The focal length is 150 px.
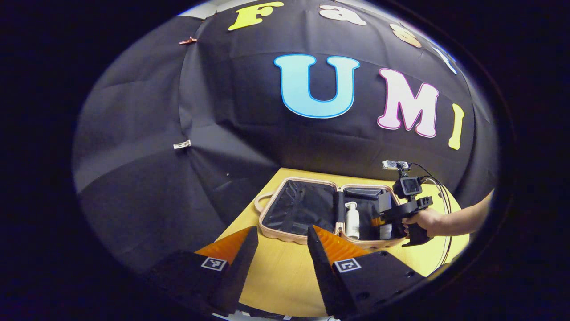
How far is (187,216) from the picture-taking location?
0.495 m

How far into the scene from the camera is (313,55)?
0.397 m

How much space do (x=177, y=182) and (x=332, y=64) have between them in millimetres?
817

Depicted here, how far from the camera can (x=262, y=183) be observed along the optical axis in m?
0.826

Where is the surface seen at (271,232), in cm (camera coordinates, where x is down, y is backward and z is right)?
(21.0, -35.0, -4.5)

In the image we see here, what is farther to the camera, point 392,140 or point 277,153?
point 277,153

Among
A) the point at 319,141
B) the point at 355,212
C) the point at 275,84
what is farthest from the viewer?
the point at 319,141

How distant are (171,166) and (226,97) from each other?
412 millimetres

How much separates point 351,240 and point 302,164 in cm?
48.7

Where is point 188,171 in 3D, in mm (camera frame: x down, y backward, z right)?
(43, -539, -449)

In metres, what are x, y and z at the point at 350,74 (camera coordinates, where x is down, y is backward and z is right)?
(-0.382, -0.407, 0.234)

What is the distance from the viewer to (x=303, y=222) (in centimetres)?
39.6

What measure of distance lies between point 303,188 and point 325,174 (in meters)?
0.236

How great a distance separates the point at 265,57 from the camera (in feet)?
1.389

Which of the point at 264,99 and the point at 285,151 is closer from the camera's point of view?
the point at 264,99

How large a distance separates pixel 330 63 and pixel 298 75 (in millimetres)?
139

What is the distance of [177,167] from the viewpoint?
1.560 feet

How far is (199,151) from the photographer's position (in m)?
0.591

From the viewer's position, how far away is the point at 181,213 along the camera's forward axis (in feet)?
1.529

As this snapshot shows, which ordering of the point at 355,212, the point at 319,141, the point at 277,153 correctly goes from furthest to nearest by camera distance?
the point at 277,153
the point at 319,141
the point at 355,212

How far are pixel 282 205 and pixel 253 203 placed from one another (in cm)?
12.3

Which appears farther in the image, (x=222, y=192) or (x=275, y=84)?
(x=222, y=192)

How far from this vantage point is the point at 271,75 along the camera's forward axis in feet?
1.526
